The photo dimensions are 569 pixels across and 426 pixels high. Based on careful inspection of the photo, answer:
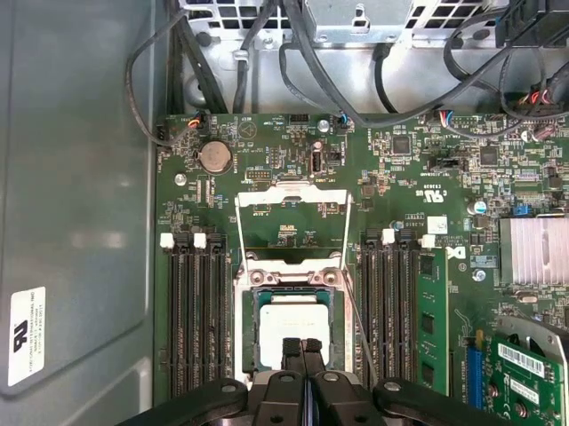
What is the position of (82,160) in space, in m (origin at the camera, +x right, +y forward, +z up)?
(-0.087, 0.153, 0.025)

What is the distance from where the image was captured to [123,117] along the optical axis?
0.192 m

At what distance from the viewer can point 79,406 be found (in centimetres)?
15.1

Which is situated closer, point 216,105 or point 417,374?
point 417,374

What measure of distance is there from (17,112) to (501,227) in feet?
0.846

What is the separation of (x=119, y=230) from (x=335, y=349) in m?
0.148

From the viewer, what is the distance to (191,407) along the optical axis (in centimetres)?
9.4

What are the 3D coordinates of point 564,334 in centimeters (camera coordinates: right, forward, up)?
(13.4, 16.5, -5.6)

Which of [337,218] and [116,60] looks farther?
[337,218]

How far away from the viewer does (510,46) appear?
0.190 meters

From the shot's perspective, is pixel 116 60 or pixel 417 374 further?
pixel 417 374

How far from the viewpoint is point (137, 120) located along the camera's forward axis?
7.84 inches

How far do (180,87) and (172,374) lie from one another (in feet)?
0.643

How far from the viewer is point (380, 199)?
0.231m

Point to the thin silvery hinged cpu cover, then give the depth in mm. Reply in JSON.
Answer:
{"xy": [294, 188], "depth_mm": 226}

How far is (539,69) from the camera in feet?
0.797

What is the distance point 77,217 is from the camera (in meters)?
0.150

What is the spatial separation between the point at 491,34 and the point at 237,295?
9.96 inches
